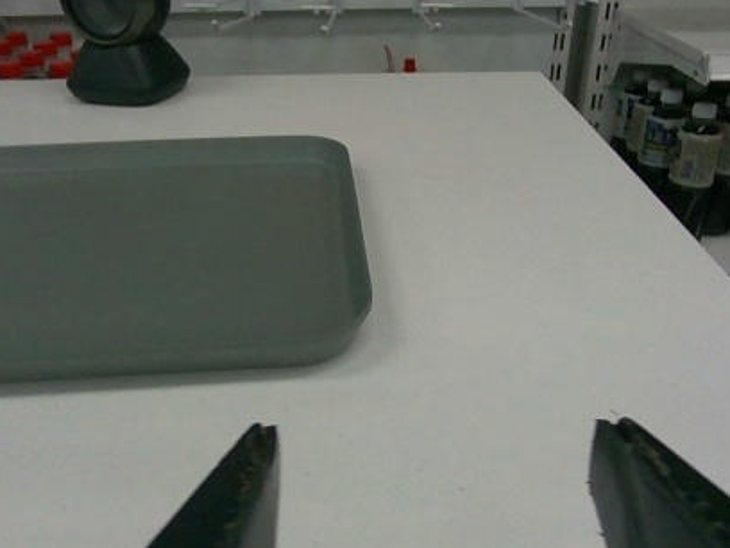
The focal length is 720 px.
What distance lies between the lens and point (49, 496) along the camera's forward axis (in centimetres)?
24.3

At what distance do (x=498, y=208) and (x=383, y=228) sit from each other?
7.9 centimetres

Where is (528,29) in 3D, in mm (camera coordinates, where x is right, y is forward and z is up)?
(271, 1184, 406)

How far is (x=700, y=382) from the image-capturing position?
11.65 inches

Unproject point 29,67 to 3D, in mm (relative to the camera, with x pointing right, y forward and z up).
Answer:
(-444, 944, 275)

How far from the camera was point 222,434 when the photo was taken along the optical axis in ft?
0.888

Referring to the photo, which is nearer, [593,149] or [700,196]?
[593,149]

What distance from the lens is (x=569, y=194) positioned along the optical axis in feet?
1.537

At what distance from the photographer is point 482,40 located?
1.189m

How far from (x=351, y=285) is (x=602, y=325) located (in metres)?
0.121

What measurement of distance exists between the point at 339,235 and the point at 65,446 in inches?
7.64

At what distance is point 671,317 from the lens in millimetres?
339

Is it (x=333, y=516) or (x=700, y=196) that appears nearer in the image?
(x=333, y=516)

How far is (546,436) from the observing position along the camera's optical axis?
10.49 inches

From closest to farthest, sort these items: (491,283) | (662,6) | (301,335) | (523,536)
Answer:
(523,536) < (301,335) < (491,283) < (662,6)

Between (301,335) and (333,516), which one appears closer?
(333,516)

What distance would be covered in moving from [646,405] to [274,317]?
0.169m

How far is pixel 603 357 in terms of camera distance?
1.025 feet

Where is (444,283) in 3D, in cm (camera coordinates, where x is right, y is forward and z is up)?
(4.1, 36.7, -0.5)

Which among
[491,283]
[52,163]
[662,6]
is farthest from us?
[662,6]

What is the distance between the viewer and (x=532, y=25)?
3.879 feet

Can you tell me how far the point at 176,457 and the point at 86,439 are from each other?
37mm

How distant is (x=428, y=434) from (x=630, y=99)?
1054 mm
